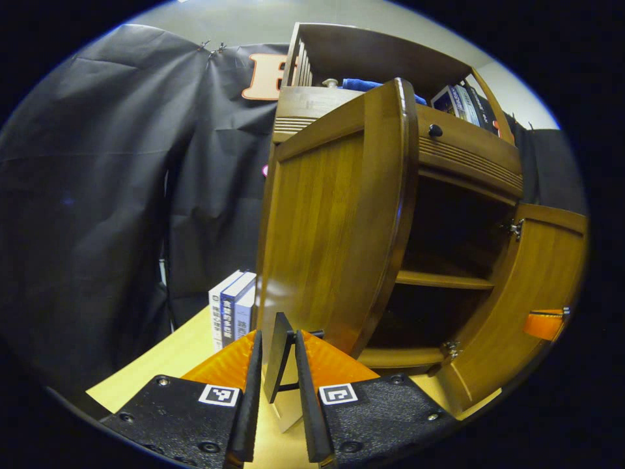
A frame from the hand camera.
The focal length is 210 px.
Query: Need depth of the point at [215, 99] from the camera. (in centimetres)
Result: around 57.5cm
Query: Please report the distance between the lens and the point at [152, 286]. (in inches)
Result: around 22.3in
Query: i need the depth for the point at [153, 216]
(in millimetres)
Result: around 482mm
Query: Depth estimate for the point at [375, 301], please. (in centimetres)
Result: around 11.7cm
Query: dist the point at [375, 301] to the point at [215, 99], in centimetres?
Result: around 87.7cm
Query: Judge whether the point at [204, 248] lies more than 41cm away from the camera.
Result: yes
